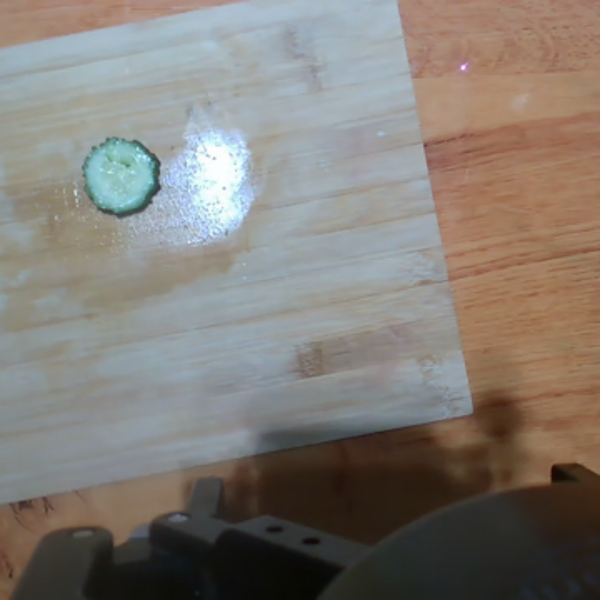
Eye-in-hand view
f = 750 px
distance camera to the cucumber - 0.39 metres.
distance camera to the wooden board - 0.41 metres.
breadth of the cucumber - 0.04 metres.
